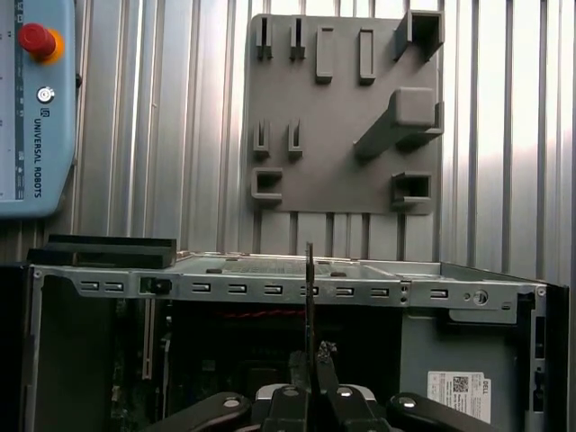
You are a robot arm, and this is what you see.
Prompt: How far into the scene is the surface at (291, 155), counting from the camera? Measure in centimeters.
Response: about 37.7 centimeters

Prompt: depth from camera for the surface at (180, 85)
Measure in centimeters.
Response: about 39.0 centimeters

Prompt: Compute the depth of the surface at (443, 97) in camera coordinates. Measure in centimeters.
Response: about 39.5 centimeters

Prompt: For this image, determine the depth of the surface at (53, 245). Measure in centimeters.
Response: about 24.6 centimeters

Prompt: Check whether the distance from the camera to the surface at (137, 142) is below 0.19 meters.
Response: no

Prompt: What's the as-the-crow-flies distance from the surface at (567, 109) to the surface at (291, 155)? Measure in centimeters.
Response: about 31.7 centimeters

